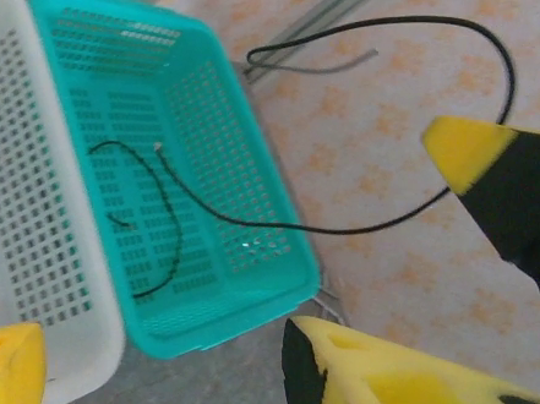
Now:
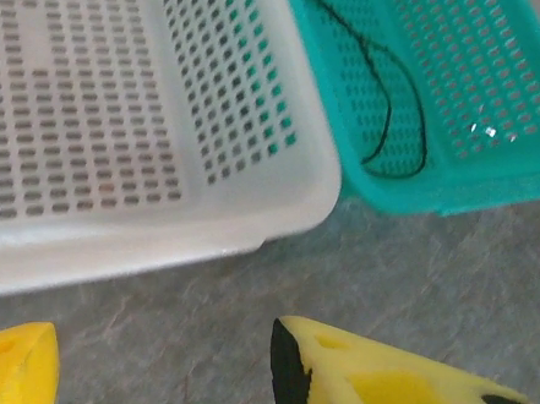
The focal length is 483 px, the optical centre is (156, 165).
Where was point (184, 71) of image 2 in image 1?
[2, 231]
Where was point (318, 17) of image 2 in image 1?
[123, 160]
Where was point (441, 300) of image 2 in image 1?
[221, 396]
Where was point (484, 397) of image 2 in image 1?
on the gripper
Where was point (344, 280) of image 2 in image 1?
[144, 395]
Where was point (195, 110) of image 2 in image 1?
[12, 267]
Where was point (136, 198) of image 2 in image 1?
out of view
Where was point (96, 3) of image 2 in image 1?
out of view
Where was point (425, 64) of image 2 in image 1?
[207, 195]
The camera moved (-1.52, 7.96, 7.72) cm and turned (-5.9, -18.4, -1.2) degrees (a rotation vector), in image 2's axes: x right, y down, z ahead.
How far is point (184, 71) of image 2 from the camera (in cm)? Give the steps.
Match in image 1: (2, 231)
Lens distortion: small
With the camera's turn undone = (2, 231) rotated by (5.9, 18.4, 1.2) degrees = (162, 177)
Parallax in y = 177 - 71 = 106 px
Pixels from centre = 177 - 165 = 12 px
Depth = (focal length * move down - pixels from centre * move ahead) / parallax = (483 * 7.96 - 12 * 7.72) / 106 = (3844.68 - 92.64) / 106 = 3752.04 / 106 = 35.4 cm
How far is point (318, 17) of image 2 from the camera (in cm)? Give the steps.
Match in image 1: (123, 160)
Lens distortion: small
With the camera's turn undone = (123, 160) rotated by (5.9, 18.4, 1.2) degrees = (282, 110)
Parallax in y = 110 - 17 = 93 px
Pixels from centre = 110 - 165 = -55 px
Depth = (focal length * move down - pixels from centre * move ahead) / parallax = (483 * 7.96 - (-55) * 7.72) / 93 = (3844.68 - (-424.6)) / 93 = 4269.28 / 93 = 45.9 cm
